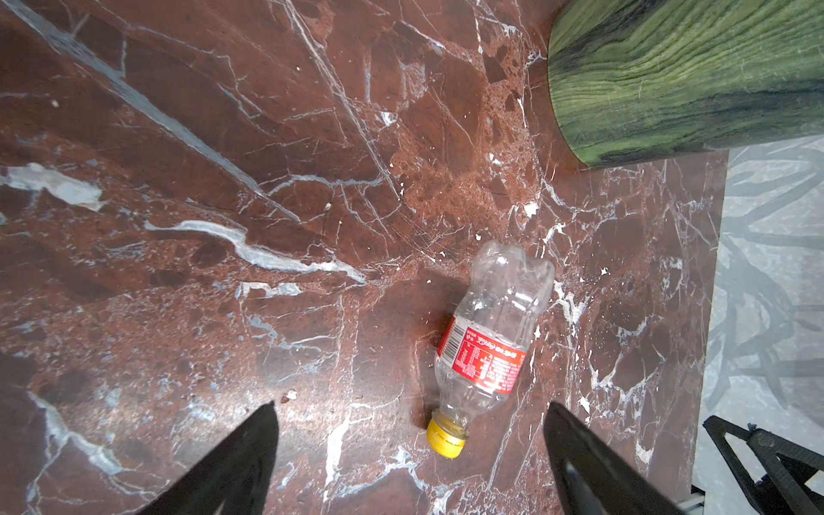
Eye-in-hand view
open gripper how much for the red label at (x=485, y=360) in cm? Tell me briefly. Width-wise, the red label at (x=485, y=360) comes in at 3.1 cm.
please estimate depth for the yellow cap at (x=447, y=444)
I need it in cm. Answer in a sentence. The estimated depth of the yellow cap at (x=447, y=444) from the camera is 21.9 cm.
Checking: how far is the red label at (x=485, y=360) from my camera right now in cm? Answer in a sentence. The range from the camera to the red label at (x=485, y=360) is 20.3 cm.
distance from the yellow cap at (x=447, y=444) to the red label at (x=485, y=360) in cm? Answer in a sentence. The distance separating the yellow cap at (x=447, y=444) and the red label at (x=485, y=360) is roughly 7.1 cm.
